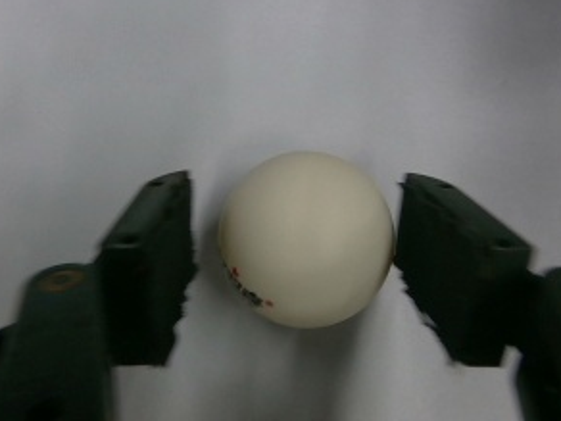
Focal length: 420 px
The distance from the camera to the white ball is 3in.
